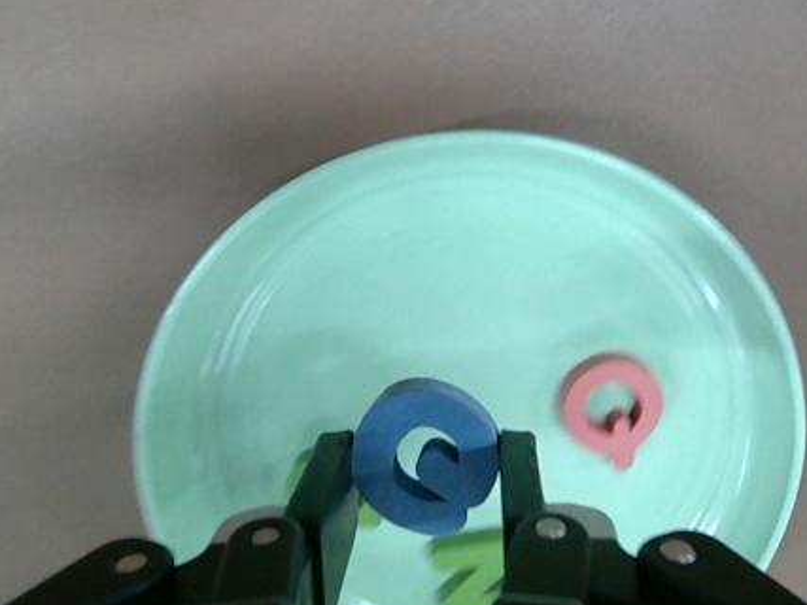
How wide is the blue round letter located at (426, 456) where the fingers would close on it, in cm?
about 3.0 cm
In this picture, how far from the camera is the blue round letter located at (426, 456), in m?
about 0.151 m
